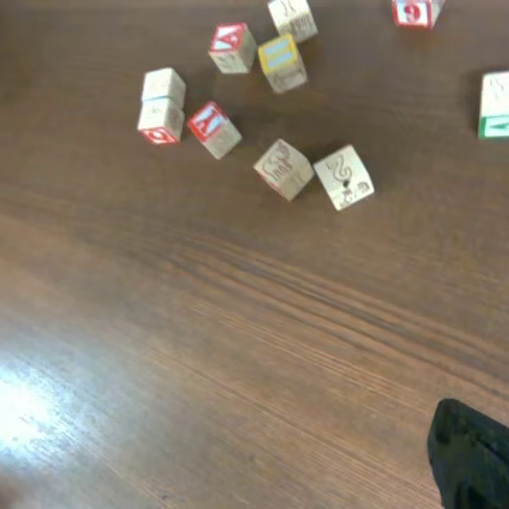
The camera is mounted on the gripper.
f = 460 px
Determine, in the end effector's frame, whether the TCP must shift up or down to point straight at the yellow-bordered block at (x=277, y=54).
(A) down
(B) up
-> B
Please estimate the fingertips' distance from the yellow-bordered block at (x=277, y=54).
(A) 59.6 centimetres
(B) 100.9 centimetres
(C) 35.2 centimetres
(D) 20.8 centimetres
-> C
